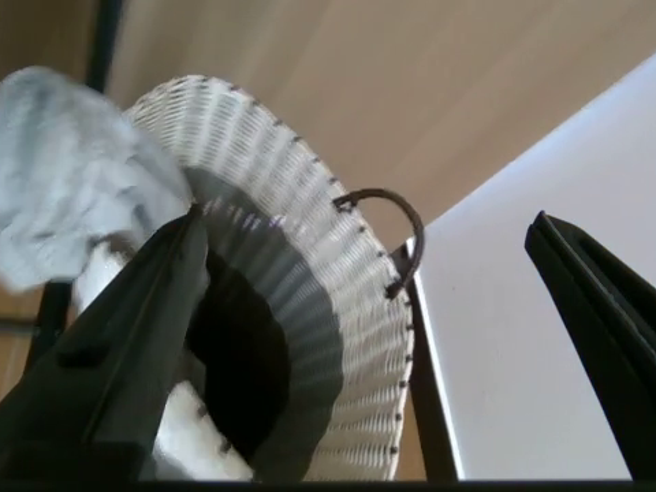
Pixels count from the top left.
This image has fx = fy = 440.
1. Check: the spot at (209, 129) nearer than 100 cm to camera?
yes
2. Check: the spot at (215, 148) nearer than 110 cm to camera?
yes
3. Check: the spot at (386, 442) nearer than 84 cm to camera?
yes
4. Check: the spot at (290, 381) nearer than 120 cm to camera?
yes
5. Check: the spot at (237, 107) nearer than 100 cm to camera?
yes
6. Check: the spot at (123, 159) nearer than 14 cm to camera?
no
